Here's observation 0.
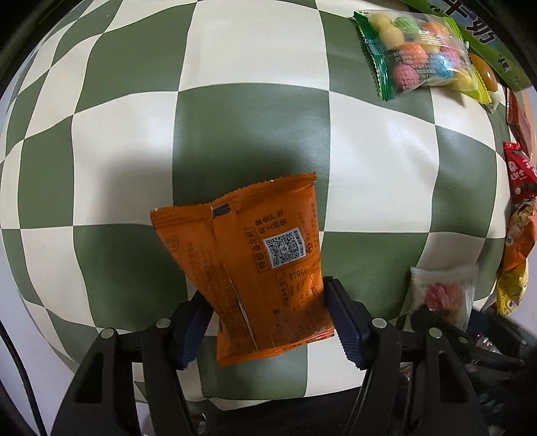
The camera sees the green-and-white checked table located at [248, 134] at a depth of 3.2 inches.
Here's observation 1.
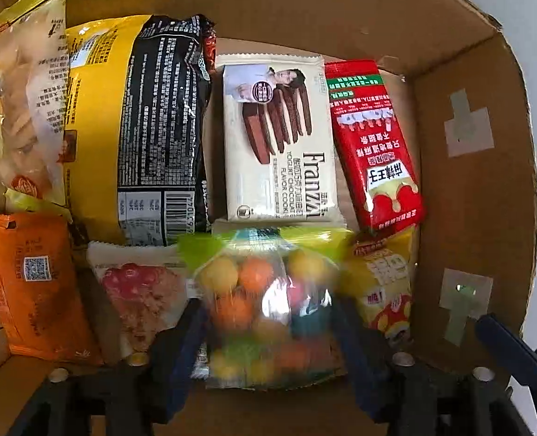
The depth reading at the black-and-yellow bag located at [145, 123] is 5.1 inches.
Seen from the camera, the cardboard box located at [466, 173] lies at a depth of 6.3 inches.
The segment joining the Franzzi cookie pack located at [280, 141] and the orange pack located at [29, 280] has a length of 6.3 inches.
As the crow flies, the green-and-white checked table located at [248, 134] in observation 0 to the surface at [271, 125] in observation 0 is 0.4 inches.
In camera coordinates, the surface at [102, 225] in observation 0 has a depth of 3.2 inches.
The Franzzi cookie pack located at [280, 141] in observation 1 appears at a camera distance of 6.0 inches.
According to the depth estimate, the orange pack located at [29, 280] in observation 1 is 4.3 inches from the camera.
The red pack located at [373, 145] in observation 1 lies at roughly 7.2 inches from the camera.
